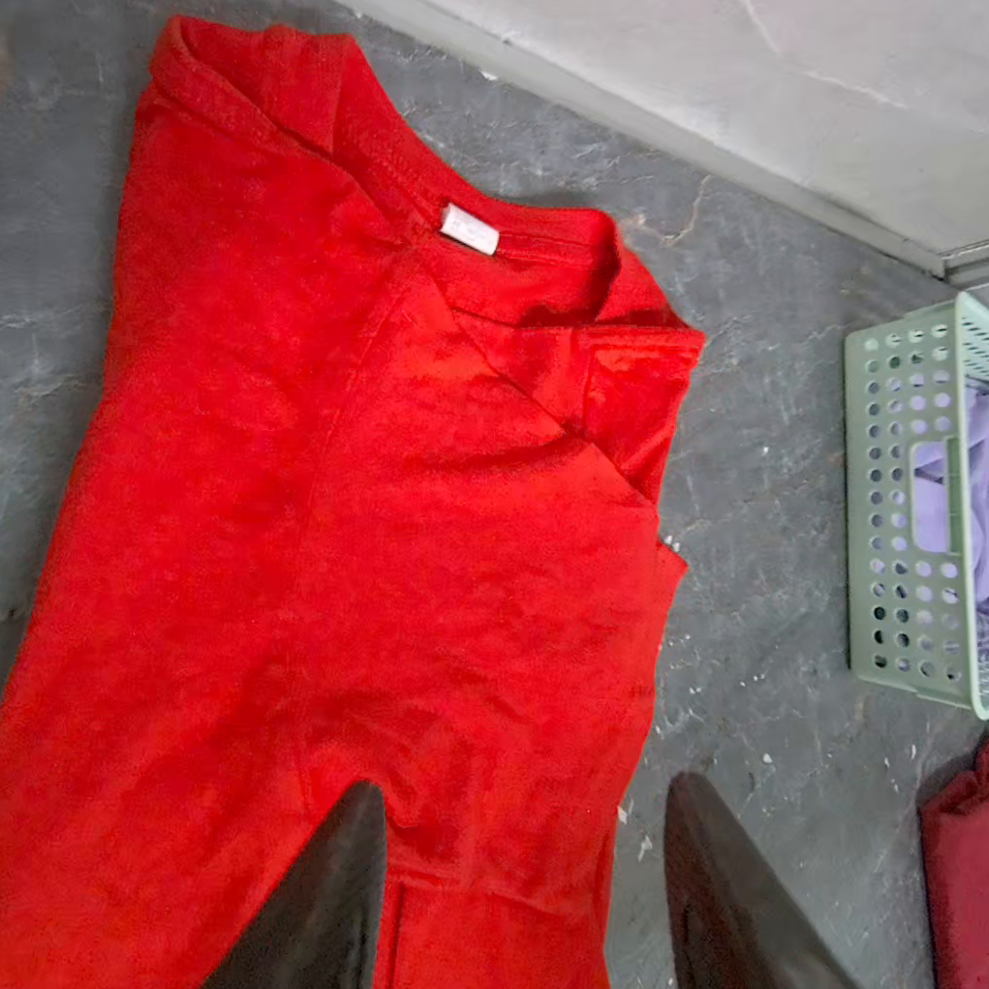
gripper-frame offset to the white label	left: 2.3 cm, up: 4.2 cm, forward: 22.8 cm
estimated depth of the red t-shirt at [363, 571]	24.3 cm
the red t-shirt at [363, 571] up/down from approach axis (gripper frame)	down: 5.9 cm
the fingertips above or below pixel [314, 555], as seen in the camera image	below
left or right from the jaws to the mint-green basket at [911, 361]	right
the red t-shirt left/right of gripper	left
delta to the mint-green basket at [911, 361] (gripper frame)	right: 26.6 cm, down: 6.0 cm, forward: 35.4 cm
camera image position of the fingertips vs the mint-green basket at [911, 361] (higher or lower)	lower
